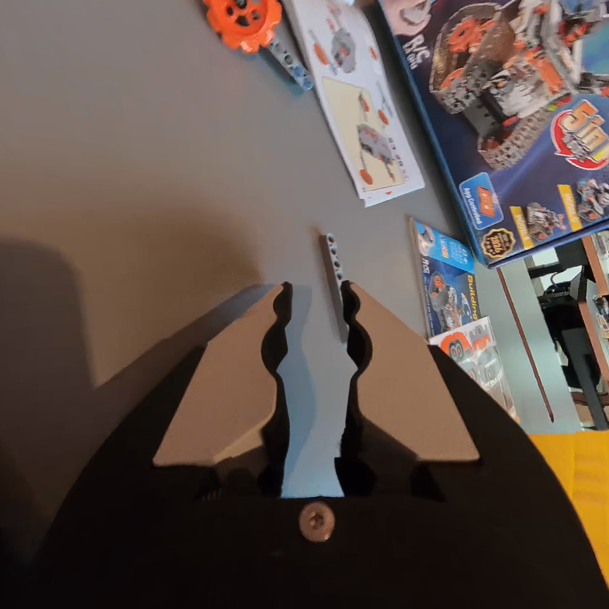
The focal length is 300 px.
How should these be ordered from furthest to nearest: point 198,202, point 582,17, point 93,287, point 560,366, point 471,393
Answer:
1. point 560,366
2. point 582,17
3. point 198,202
4. point 93,287
5. point 471,393

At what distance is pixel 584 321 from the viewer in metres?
1.32

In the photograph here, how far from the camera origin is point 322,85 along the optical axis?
22.9 cm

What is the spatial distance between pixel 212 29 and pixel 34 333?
18.4 centimetres

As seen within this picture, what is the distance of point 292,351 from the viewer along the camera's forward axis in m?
0.16

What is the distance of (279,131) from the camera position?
0.636 feet

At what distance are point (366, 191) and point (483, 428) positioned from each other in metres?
0.21

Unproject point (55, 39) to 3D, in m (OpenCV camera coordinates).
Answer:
(-0.095, -0.102, 0.125)

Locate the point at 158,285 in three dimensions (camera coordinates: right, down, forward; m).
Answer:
(-0.059, -0.007, 0.127)

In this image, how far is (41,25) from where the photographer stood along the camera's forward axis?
12.3cm

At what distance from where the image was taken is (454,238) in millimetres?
343

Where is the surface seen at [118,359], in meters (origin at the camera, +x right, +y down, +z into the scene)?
(-0.066, 0.020, 0.112)

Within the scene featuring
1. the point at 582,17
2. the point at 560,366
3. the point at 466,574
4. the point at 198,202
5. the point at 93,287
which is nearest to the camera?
the point at 466,574

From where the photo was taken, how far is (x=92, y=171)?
0.12 meters

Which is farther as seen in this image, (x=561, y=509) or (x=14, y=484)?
(x=14, y=484)

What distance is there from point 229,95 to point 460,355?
10.82 inches

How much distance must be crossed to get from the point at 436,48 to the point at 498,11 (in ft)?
0.18

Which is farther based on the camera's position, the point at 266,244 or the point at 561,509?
the point at 266,244

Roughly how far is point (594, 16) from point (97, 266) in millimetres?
413

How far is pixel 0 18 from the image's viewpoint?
11.5 centimetres

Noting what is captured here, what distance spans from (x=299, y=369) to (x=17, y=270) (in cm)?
11.6

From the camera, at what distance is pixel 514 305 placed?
0.44 meters

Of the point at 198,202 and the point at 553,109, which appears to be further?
the point at 553,109
